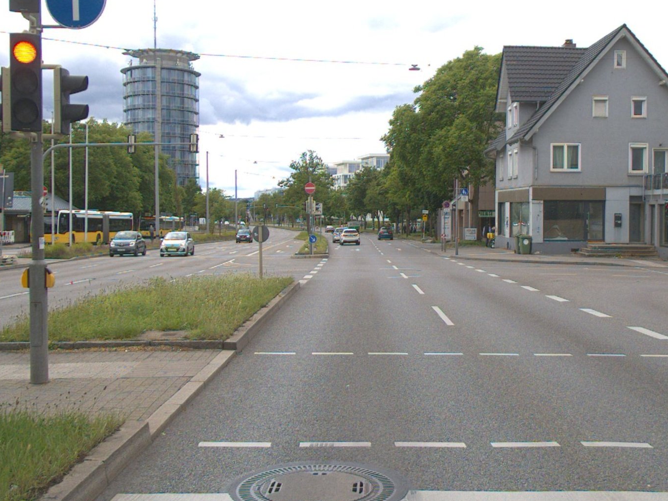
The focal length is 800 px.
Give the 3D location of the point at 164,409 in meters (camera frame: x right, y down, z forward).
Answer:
(-1.39, 1.24, 6.68)

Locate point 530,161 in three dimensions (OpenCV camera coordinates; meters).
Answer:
(10.98, -4.76, 43.92)

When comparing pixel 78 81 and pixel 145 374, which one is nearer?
pixel 78 81

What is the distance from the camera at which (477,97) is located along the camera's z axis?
5929 cm

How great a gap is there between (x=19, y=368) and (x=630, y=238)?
130ft

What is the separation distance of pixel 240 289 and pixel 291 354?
17.4 feet

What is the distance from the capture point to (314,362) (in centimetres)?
937

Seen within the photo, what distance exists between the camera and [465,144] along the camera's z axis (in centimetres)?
5734

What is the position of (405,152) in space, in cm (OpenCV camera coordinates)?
(565, -737, 6233)

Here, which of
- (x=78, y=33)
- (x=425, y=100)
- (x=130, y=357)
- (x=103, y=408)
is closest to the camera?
(x=103, y=408)

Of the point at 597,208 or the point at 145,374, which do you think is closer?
the point at 145,374

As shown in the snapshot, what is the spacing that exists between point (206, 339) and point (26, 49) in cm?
392

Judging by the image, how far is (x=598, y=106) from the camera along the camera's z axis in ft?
141

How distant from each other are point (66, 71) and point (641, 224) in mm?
41205

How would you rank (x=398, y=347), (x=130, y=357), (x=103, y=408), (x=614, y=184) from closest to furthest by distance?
(x=103, y=408), (x=130, y=357), (x=398, y=347), (x=614, y=184)

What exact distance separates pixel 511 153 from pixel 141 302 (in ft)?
131

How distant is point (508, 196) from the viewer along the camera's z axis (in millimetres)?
50059

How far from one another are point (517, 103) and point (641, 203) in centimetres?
918

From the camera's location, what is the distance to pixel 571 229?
1712 inches

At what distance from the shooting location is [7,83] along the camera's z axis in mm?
7615

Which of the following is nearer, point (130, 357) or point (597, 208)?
point (130, 357)

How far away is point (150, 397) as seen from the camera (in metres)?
7.09

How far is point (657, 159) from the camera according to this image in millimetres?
43242
